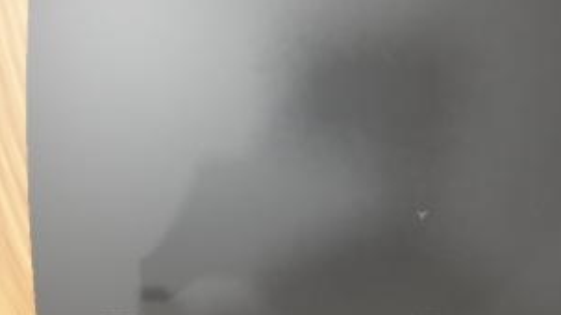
<question>Give me the range from the camera to the spot at pixel 165,102.</question>
<answer>143 mm</answer>
<question>Give me the range from the camera to the spot at pixel 430,163.</question>
<answer>152 mm</answer>
<question>Give me the range from the camera to the spot at pixel 339,212.</question>
<answer>153 mm</answer>
<question>Give me the range from the camera to the spot at pixel 17,36.</question>
<answer>135 mm</answer>
<question>Give me the range from the camera to the spot at pixel 278,128.</question>
<answer>146 mm</answer>
<question>Give me the range from the camera to the spot at pixel 102,314.</question>
<answer>154 mm</answer>
